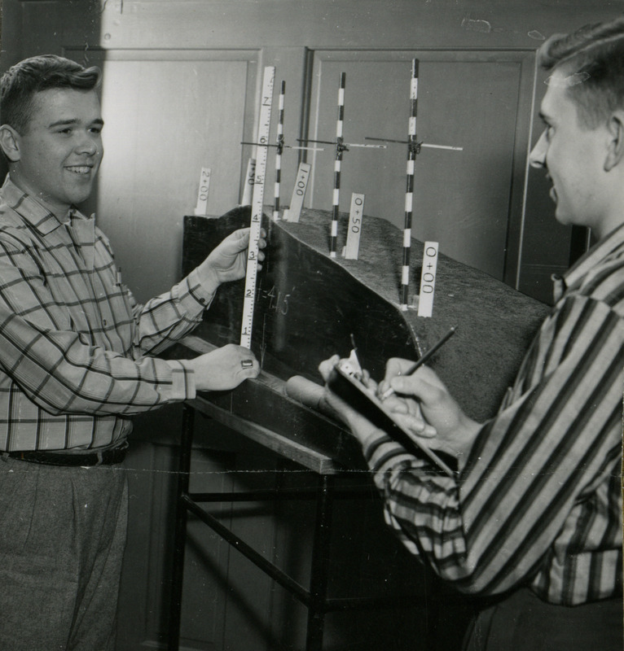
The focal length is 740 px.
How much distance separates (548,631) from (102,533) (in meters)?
0.96

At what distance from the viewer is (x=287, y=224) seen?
1501 mm

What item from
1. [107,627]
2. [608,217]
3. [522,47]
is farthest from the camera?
[107,627]

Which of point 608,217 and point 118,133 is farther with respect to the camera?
point 118,133

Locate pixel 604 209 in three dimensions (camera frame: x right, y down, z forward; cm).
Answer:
(45, -18, 114)

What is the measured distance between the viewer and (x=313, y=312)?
145 cm

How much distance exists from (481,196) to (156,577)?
3.85 ft

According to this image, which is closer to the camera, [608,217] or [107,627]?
[608,217]

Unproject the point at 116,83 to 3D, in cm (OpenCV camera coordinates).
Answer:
(-40, -49, 151)

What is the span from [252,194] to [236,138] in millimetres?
119

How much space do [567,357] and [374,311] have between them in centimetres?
44

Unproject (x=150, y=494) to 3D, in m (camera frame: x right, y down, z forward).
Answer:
(-0.38, 0.40, 1.76)

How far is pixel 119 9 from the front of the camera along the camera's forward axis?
1522 mm

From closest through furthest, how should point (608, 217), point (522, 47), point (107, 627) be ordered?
point (608, 217) → point (522, 47) → point (107, 627)

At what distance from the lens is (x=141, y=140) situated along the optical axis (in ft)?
5.02

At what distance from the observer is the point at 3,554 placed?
1.53m

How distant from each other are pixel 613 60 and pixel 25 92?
1091 millimetres

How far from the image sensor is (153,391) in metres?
1.49

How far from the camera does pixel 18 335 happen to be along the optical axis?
1429 mm

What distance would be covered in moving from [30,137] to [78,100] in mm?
122

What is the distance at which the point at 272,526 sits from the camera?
1934mm

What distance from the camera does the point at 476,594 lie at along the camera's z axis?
3.50 feet

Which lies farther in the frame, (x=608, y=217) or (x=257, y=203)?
(x=257, y=203)
